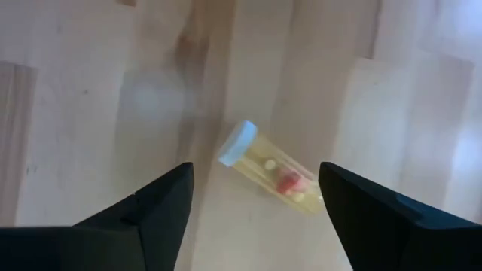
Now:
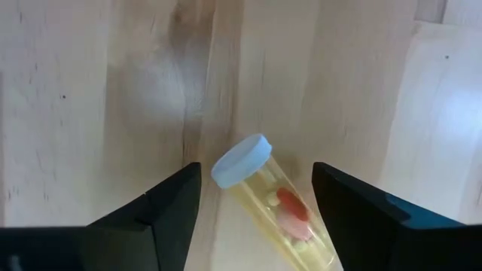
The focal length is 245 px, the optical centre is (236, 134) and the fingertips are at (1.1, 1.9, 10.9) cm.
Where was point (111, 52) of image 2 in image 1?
[130, 60]
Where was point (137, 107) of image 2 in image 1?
[145, 106]
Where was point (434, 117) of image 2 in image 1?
[369, 125]
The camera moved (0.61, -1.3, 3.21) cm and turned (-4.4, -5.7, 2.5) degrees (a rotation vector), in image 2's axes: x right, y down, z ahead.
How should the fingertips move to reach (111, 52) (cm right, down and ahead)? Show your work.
In image 1: (130, 60)
Lens distortion: small
Without the rotation = (130, 60) rotated by (4.4, 5.7, -2.5) degrees = (152, 46)
Parallax in x = 152 - 111 = 41 px
Pixels from centre = 152 - 236 = -84 px
Depth = (focal length × move right - pixels from centre × move ahead) / parallax = (245 × 0.61 - (-84) × 3.21) / 41 = (149.45 - (-269.64)) / 41 = 419.09 / 41 = 10.2 cm
Right of the camera = (x - centre x) × depth / focal length = (111 - 236) × 10.2 / 245 = -5.2 cm
Down from the camera = (y - centre y) × depth / focal length = (52 - 134) × 10.2 / 245 = -3.4 cm
From the fingertips = (right, down, depth) - fingertips = (-5.2, -3.4, 10.2) - (1.1, 1.9, 10.9) = (-6.3, -5.3, -0.7) cm
Between the fingers? no
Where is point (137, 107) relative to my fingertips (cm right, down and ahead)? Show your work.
In image 1: (145, 106)
Lens distortion: small
Without the rotation = (145, 106) rotated by (4.4, 5.7, -2.5) degrees = (170, 91)
Parallax in x = 170 - 137 = 33 px
Pixels from centre = 170 - 236 = -66 px
Depth = (focal length × move right - pixels from centre × move ahead) / parallax = (245 × 0.61 - (-66) × 3.21) / 33 = (149.45 - (-211.86)) / 33 = 361.31 / 33 = 10.9 cm
Right of the camera = (x - centre x) × depth / focal length = (137 - 236) × 10.9 / 245 = -4.4 cm
Down from the camera = (y - centre y) × depth / focal length = (107 - 134) × 10.9 / 245 = -1.2 cm
From the fingertips = (right, down, depth) - fingertips = (-4.4, -1.2, 10.9) - (1.1, 1.9, 10.9) = (-5.5, -3.1, 0.0) cm
Between the fingers? no
